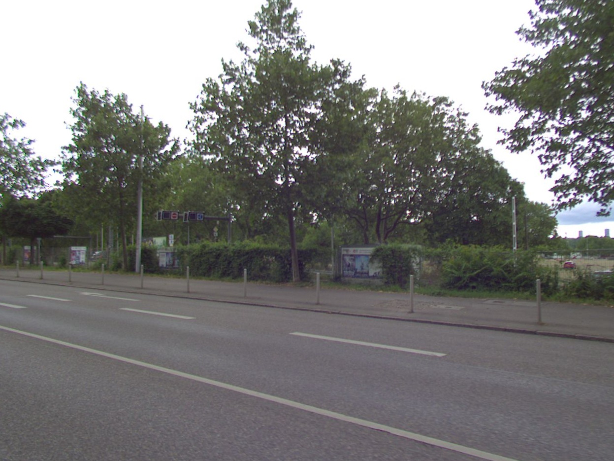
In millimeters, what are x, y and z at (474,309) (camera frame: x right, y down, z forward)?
(4234, 1947, 12239)

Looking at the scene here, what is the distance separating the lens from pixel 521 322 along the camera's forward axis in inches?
410

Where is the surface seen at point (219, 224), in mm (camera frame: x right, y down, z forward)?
(-10026, -702, 56789)

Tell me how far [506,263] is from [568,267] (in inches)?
71.0

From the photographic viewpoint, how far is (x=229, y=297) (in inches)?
646

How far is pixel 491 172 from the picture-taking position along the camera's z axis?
3344 cm

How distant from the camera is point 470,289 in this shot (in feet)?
50.9

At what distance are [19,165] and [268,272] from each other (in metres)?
27.8

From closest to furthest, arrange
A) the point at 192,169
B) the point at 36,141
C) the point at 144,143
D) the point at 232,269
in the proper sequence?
the point at 232,269 → the point at 144,143 → the point at 36,141 → the point at 192,169

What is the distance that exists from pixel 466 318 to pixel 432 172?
2389cm

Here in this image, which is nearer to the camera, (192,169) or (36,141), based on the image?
(36,141)

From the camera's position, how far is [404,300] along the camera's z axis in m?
14.4

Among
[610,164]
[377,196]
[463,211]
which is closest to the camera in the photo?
[610,164]

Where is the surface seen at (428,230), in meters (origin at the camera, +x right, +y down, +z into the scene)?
(9.19, -0.04, 36.78)

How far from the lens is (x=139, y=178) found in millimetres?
25348

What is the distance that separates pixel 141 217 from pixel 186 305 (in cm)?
1375

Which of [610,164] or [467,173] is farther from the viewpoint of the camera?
[467,173]

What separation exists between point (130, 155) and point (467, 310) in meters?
19.5

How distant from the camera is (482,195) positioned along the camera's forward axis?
31976 millimetres

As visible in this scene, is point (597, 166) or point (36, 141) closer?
point (597, 166)

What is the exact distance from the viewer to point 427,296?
15.3m

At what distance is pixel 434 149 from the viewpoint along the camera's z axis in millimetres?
32850

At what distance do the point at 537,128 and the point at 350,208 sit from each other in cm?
729
